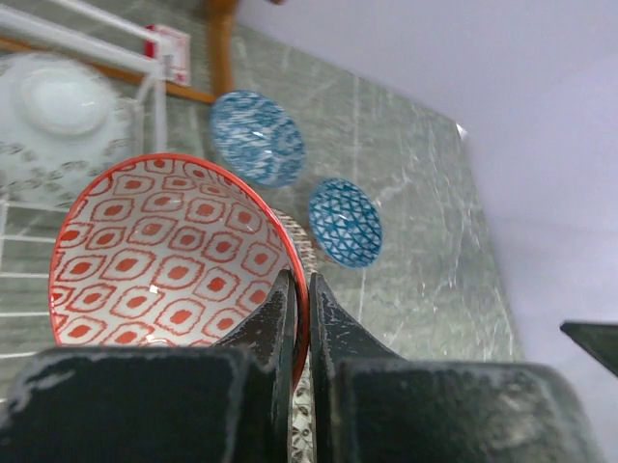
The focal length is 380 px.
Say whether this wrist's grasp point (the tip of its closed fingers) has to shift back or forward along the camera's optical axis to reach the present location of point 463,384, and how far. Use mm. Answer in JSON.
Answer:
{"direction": "back", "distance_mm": 116}

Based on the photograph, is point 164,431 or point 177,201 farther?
point 177,201

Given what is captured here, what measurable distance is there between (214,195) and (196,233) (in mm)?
23

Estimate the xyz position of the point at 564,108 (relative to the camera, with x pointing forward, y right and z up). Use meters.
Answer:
(0.744, 0.511, 0.251)

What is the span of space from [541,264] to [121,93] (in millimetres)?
782

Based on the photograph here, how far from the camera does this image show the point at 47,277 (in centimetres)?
30.4

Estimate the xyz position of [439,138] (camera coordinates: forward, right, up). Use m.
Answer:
(0.798, 0.279, 0.203)

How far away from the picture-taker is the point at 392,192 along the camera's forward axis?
62.8 cm

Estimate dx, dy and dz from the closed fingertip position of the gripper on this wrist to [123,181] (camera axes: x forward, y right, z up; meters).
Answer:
(0.011, -0.080, 0.041)

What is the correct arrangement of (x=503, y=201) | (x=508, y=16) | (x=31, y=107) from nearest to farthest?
(x=31, y=107)
(x=508, y=16)
(x=503, y=201)

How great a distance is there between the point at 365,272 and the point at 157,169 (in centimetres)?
40.1

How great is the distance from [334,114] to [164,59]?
0.908 ft

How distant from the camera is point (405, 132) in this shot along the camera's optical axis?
716 mm

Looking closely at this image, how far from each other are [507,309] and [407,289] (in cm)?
29.9

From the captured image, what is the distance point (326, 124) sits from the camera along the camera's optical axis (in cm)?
58.0

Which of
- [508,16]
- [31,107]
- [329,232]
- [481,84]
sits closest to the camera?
[31,107]

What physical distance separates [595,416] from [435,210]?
0.458 metres

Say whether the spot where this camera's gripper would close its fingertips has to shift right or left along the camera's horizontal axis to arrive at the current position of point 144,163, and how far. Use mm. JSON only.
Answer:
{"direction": "left", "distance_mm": 70}

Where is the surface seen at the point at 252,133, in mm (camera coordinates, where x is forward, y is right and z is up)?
(459, -68, 123)

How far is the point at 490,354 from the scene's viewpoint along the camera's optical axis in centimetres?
64.6

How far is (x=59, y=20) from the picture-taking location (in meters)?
0.374

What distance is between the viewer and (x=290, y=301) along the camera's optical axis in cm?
11.8

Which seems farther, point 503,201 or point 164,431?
point 503,201

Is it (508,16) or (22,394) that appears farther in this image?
(508,16)

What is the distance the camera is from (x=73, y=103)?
253 mm

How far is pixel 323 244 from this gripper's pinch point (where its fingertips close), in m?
0.278

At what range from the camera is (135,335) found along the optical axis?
0.567 feet
